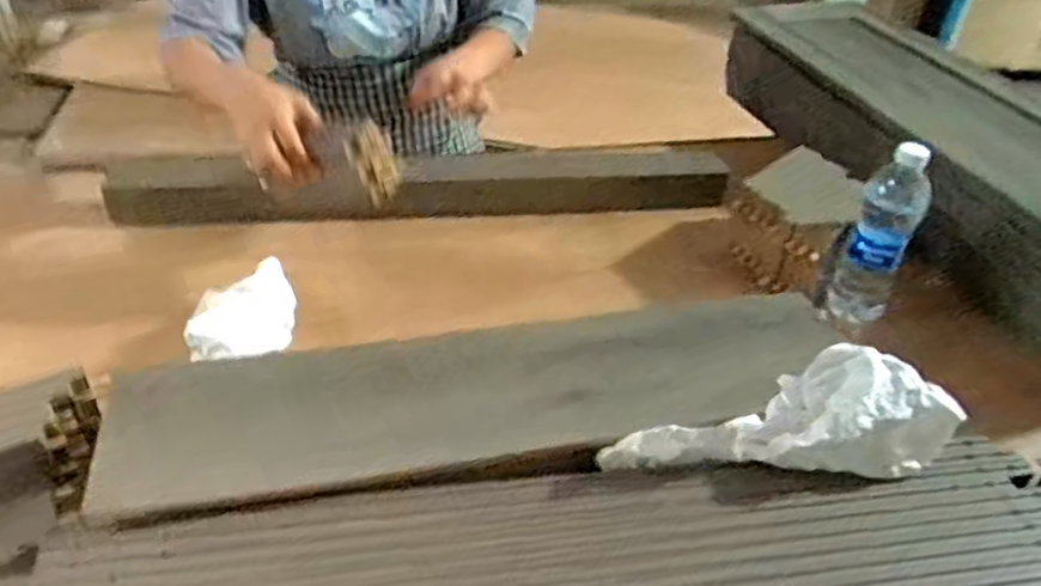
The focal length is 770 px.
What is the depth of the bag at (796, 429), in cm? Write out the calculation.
Edge pixels: (601, 449), (934, 458)
Physical size ≈ 29.0 cm
Apparent size = √((934 − 601)² + (458 − 449)²) = 333 px
Distance from the camera = focal length × physical size ÷ apparent size = 770 × 29.0 ÷ 333 = 67.1 cm
